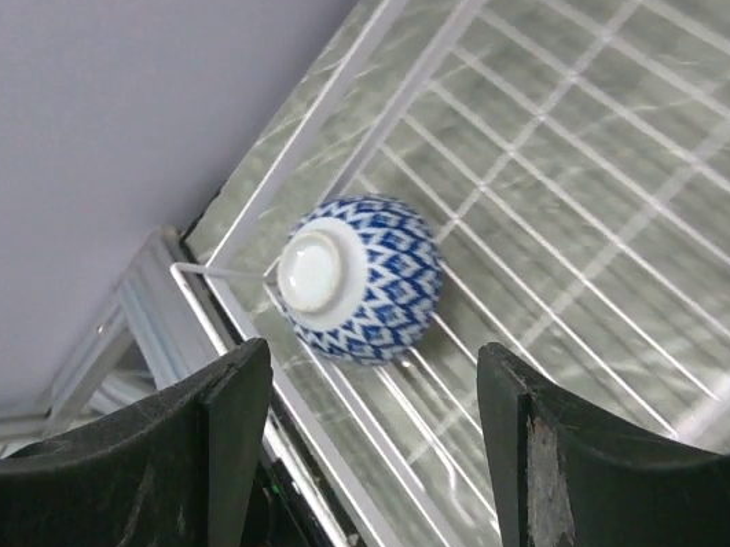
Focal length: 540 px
Out of the spot at pixel 484,76 and the spot at pixel 595,385, which is closer in?
=> Closer: the spot at pixel 595,385
Between the spot at pixel 171,360 and the spot at pixel 39,106, what's closest to the camera?
=> The nearer one is the spot at pixel 39,106.
please estimate depth for the spot at pixel 72,61
=> I'd say 40.5 centimeters.
How far is the spot at pixel 39,106 located from the spot at pixel 595,385?
=> roughly 44.0 centimeters
Camera-to-spot at pixel 286,110 range?
=> About 49.3 centimeters.
Range to the spot at pixel 169,79?
=> 45.7 centimeters, roughly.
